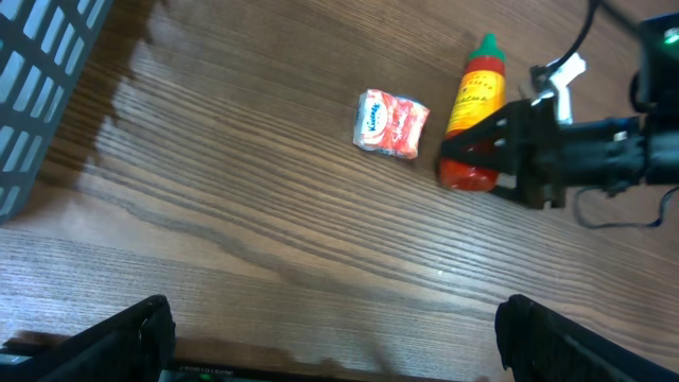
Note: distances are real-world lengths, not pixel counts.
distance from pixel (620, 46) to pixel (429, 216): 15.4 inches
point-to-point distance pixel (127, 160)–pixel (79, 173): 1.5 inches
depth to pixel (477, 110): 13.5 inches
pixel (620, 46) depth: 19.0 inches
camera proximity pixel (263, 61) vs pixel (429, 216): pixel (263, 61)
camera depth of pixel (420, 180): 14.9 inches
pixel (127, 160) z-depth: 11.4 inches
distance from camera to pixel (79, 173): 11.0 inches
